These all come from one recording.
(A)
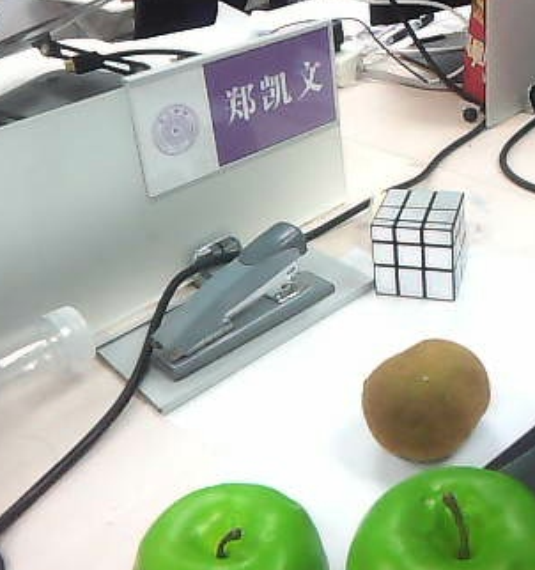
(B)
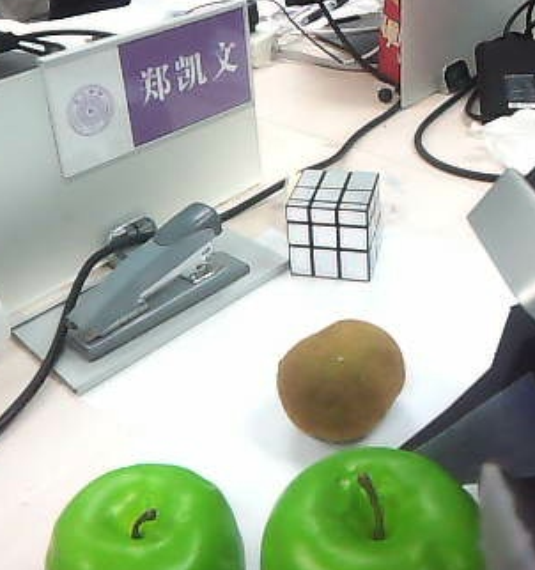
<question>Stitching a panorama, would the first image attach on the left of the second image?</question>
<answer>yes</answer>
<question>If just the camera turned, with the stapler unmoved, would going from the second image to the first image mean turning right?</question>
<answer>no</answer>
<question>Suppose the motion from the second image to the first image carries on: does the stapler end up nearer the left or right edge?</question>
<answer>right</answer>
